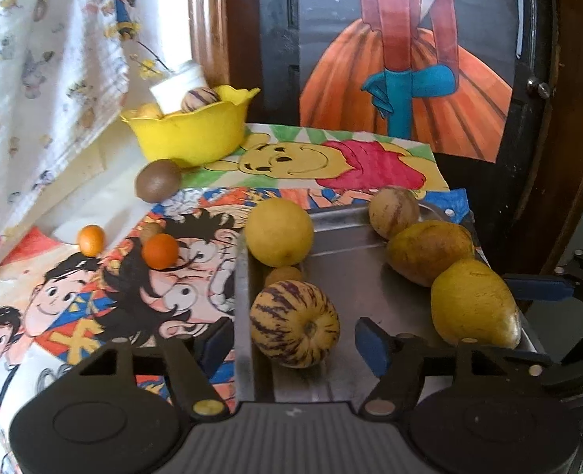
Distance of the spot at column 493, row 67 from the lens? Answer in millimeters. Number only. 541
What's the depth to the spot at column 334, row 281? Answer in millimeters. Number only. 225
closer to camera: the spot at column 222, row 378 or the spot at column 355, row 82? spot at column 222, row 378
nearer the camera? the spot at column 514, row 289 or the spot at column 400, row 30 spot at column 514, row 289
